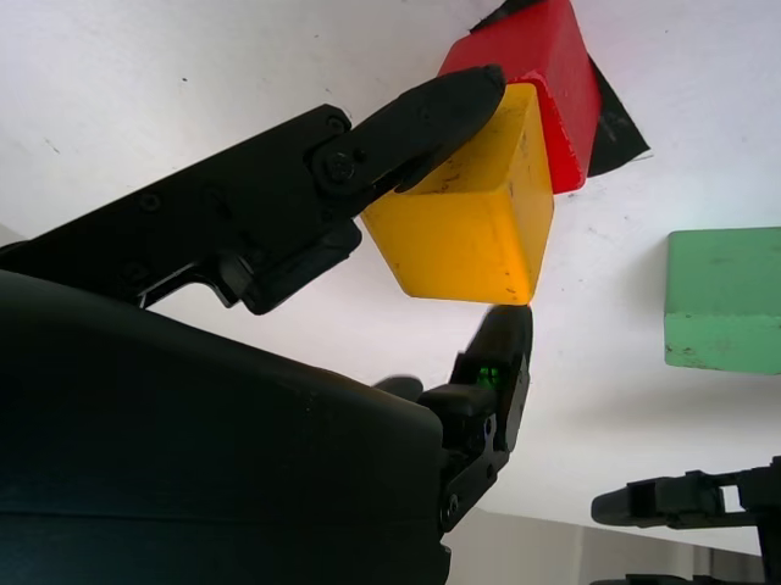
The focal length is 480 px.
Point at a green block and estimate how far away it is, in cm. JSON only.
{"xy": [723, 311], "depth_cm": 19.9}
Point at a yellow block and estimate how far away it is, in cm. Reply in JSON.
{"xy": [461, 237], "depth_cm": 12.3}
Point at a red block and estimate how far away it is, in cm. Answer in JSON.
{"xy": [538, 48], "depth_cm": 14.7}
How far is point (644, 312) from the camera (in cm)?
29.3
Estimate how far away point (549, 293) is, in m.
0.31
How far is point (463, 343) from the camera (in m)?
0.41
